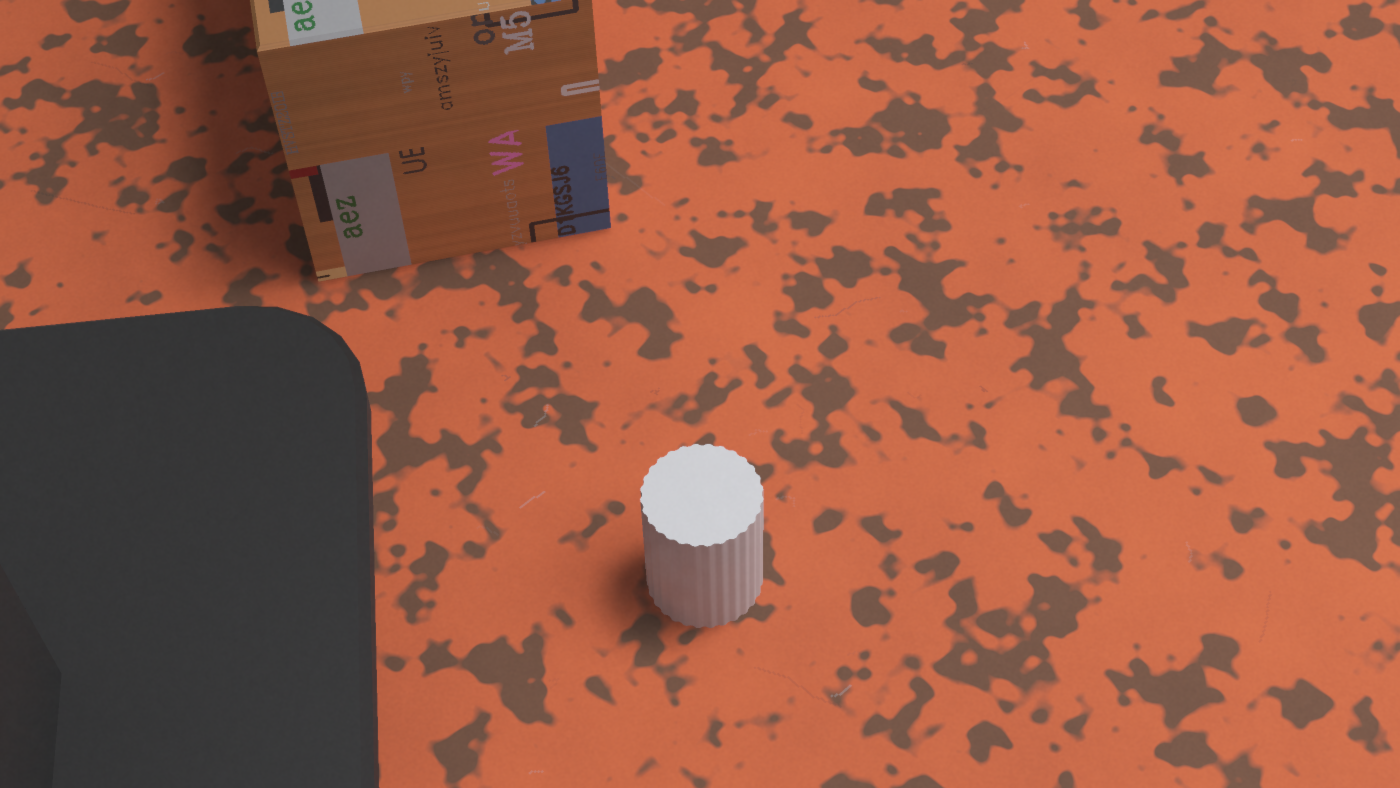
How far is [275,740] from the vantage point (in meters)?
0.35

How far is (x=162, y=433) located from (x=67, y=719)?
0.202 ft

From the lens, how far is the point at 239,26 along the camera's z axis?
0.47 m

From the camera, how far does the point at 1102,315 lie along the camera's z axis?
0.42 m

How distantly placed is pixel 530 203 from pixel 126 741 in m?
0.14

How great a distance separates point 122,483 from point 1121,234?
20.9 cm

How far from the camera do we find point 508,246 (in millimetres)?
429

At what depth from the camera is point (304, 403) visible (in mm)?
394

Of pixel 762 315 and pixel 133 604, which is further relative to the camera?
pixel 762 315

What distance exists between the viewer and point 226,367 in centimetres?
40.0

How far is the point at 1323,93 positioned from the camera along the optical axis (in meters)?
0.45

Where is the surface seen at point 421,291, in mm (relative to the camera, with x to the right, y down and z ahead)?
(-58, -21, 424)

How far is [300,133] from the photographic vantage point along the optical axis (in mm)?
391

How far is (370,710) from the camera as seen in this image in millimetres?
356

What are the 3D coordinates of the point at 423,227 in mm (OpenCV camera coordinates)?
(-57, -34, 419)

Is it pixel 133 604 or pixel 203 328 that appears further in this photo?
pixel 203 328

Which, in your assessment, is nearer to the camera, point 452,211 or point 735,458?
point 735,458

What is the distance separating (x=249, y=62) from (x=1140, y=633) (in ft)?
0.78

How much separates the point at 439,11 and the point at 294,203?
80mm

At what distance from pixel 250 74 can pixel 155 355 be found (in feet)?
0.29

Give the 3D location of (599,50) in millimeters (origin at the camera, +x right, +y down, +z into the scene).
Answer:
(-23, -79, 466)
